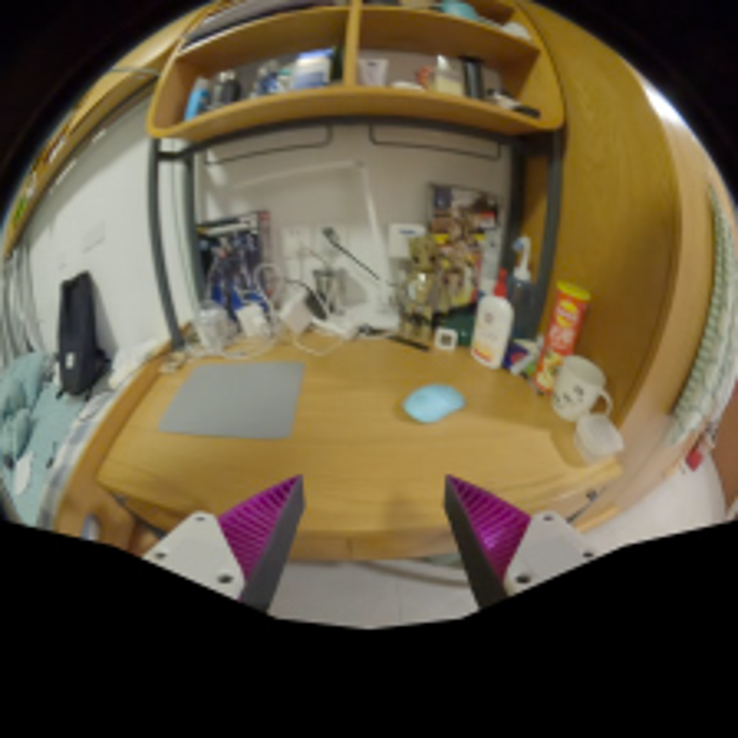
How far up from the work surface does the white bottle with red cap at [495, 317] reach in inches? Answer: 6.1
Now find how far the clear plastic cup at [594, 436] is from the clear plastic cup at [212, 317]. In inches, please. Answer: 32.1
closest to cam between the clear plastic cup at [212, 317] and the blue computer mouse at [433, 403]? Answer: blue computer mouse
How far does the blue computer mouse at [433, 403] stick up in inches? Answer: 1.2
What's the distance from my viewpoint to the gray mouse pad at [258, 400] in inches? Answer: 19.2
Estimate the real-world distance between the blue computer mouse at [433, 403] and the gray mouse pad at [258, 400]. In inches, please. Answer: 11.9
